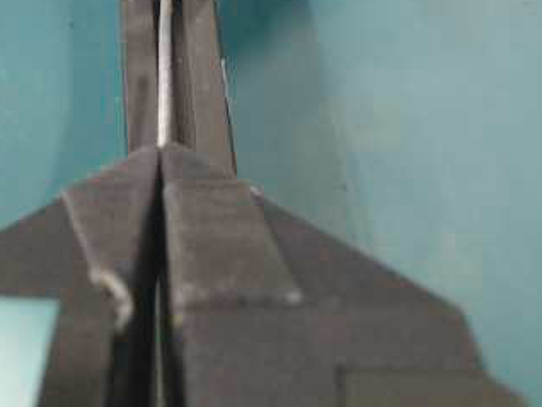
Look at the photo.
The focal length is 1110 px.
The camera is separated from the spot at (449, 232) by 9.5 inches.
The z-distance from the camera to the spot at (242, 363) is 3.3 inches.
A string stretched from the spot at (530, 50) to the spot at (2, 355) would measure 8.5 inches.
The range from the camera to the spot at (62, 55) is 10.5 inches.
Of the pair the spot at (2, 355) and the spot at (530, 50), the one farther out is the spot at (530, 50).
